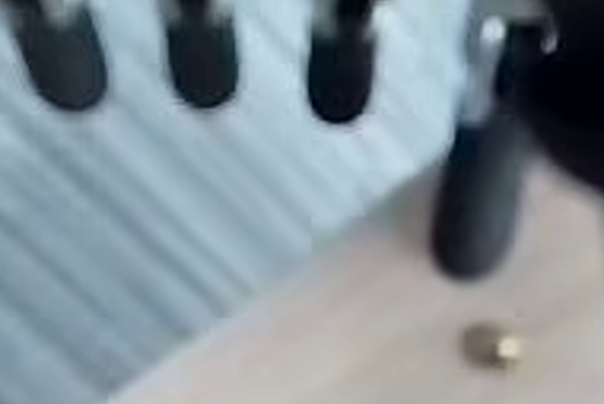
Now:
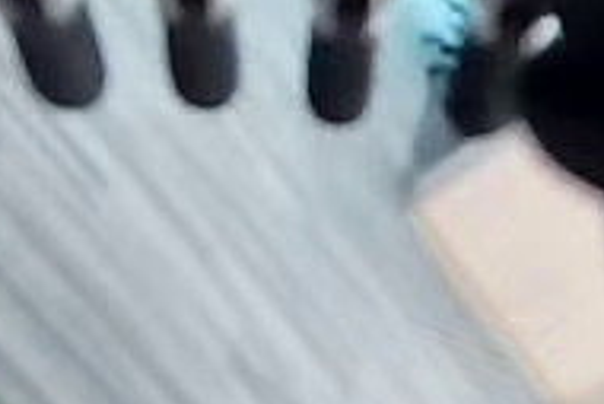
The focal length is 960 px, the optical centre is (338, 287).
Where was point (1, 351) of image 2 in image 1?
[143, 183]
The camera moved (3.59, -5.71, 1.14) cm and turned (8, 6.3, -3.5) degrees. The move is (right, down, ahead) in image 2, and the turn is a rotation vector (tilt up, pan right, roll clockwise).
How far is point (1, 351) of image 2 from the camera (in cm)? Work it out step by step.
Same point in image 1: (143, 183)
Lens distortion: small
Without the rotation = (143, 183) rotated by (-8, -6.3, 3.5) degrees = (34, 301)
Disparity in y = 301 - 351 = -50 px
Pixels from centre = 301 - 287 = 14 px
Depth = (focal length * move down - pixels from centre * move ahead) / disparity = (960 * (-5.71) - 14 * 1.14) / (-50) = (-5481.6 - 15.96) / (-50) = -5497.56 / (-50) = 110.0 cm
